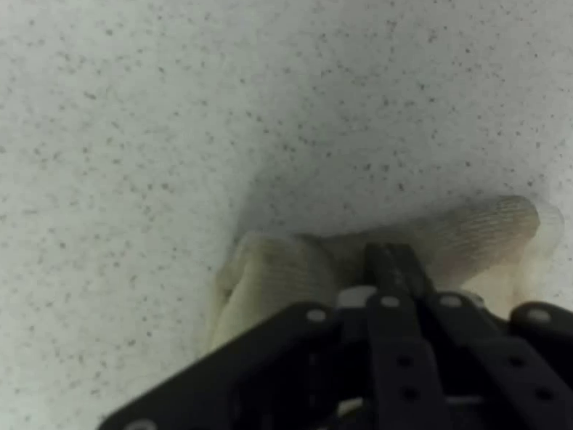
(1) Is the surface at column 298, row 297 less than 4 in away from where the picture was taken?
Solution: No.
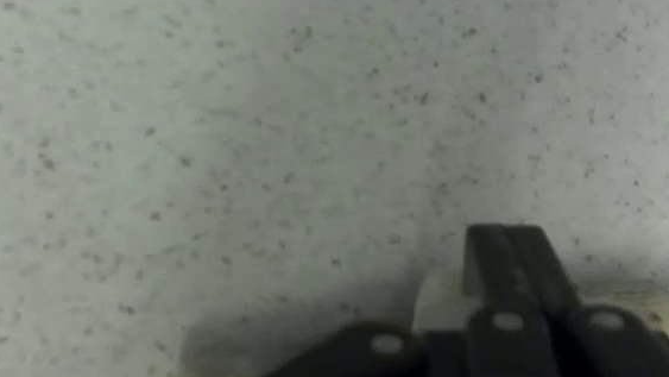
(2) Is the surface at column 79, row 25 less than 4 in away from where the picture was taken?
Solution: No.
